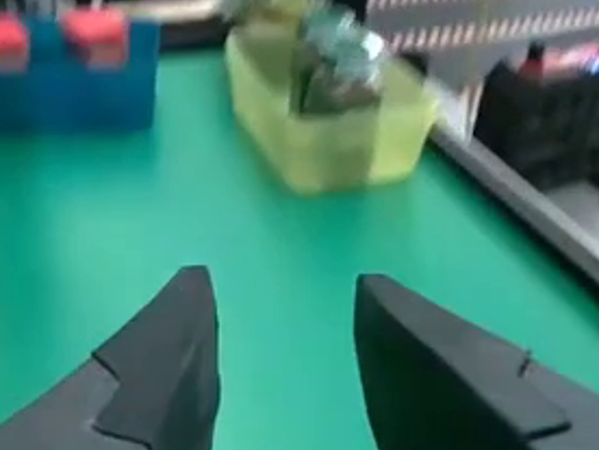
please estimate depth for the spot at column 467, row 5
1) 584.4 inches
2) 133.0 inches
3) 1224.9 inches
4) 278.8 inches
2) 133.0 inches
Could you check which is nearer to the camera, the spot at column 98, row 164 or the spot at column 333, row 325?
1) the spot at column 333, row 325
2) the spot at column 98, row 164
1) the spot at column 333, row 325
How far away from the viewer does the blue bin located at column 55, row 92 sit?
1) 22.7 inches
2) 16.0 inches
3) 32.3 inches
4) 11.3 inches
1) 22.7 inches
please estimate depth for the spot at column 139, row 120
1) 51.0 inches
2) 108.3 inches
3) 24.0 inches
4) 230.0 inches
3) 24.0 inches
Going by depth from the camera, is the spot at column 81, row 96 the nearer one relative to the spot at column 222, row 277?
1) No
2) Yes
1) No
